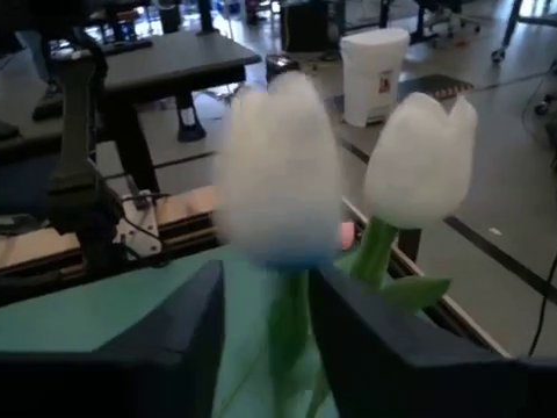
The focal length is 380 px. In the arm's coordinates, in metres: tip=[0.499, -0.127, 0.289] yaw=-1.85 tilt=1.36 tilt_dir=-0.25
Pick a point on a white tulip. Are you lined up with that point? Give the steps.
White tulip: at (280, 174)
Where the gripper would land if it went straight down: (270, 274)
Gap right in the image ≈ 0.005 m
Gap up in the image ≈ 0.000 m
Image right, in the arm's axes = (cos(yaw), sin(yaw)) = (cos(-1.85), sin(-1.85)) = (-0.276, -0.961)
Image up, in the arm's axes = (-sin(yaw), cos(yaw)) = (0.961, -0.276)
Move = gap right × image right + gap up × image up = 0.005 × (-0.276, -0.961) + 0.000 × (0.961, -0.276) = (-0.001, -0.005) m
New position = tip + move = (0.499, -0.127) + (-0.001, -0.005) = (0.498, -0.132) m
Length of the move = √((-0.001)² + (-0.005)²) = 0.005 m
Lined up (within 0.02 m)? 0.005 < 0.02, so yes
